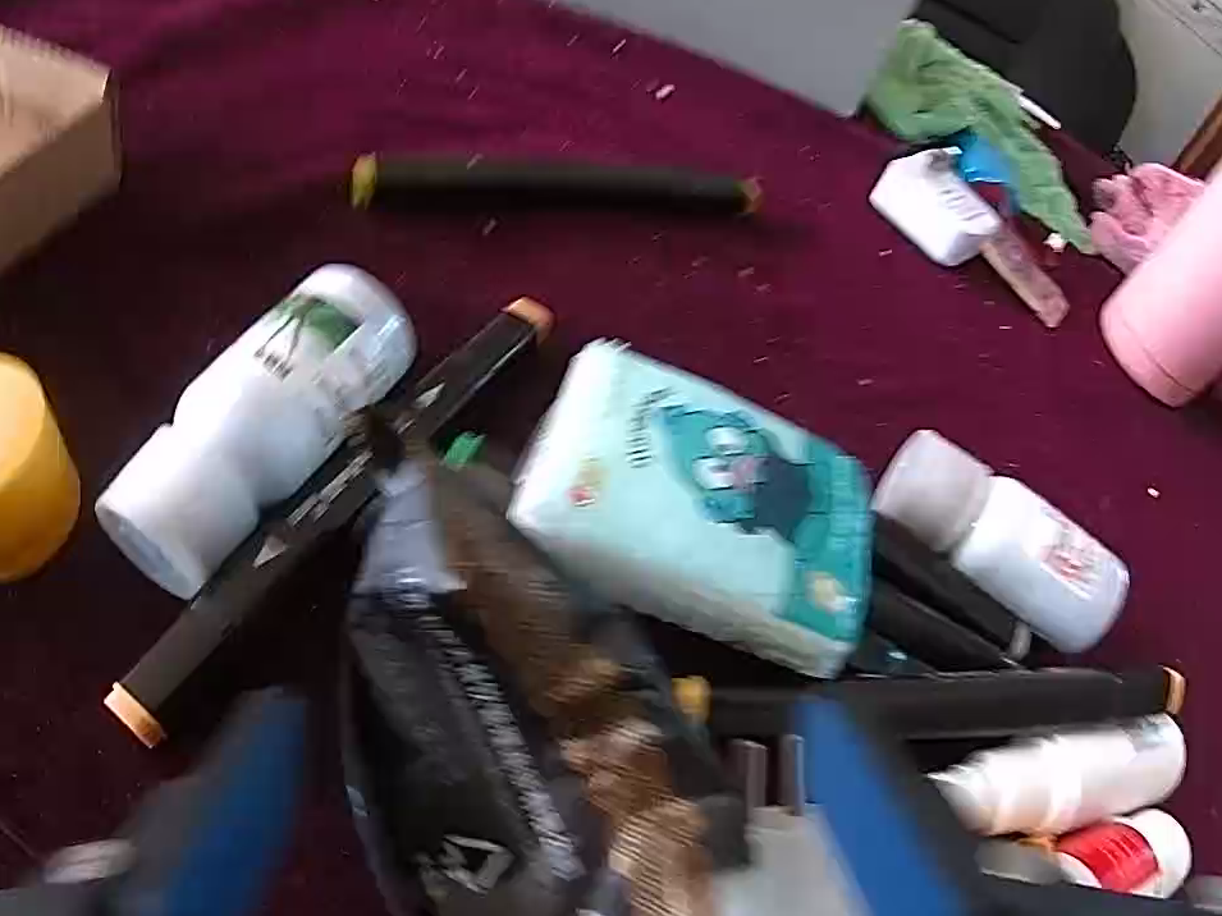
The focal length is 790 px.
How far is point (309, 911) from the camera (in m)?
0.13
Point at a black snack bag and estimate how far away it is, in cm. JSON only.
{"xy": [564, 818], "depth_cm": 10.7}
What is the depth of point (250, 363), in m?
0.15
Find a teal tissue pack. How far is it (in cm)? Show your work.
Location: (692, 505)
Endpoints: (538, 437), (870, 582)
Apparent span = √((870 - 538)² + (582 - 437)²) = 362 px
Physical span ≈ 7.9 cm
Distance = focal length · physical span / apparent span = 790 · 7.9 / 362 = 17.2 cm
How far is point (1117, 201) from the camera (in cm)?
37.1
